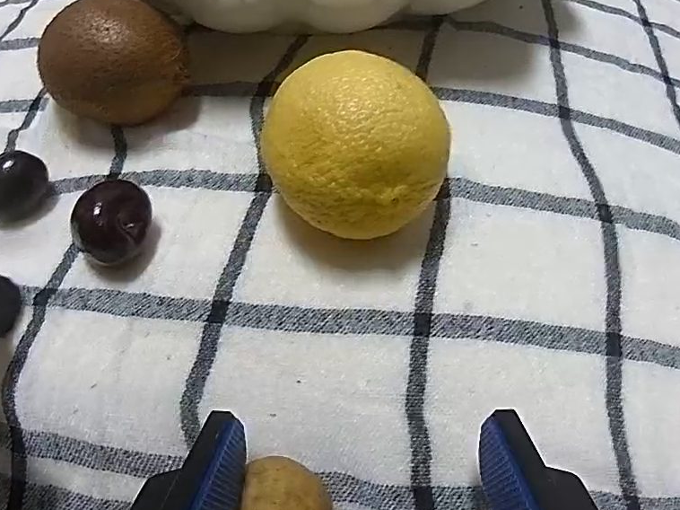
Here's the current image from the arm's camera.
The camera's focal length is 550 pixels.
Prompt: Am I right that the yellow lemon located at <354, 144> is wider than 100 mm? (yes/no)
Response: no

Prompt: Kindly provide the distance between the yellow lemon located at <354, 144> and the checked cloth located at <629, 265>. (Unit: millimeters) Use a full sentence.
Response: The 3D distance between the yellow lemon located at <354, 144> and the checked cloth located at <629, 265> comes to 106 mm.

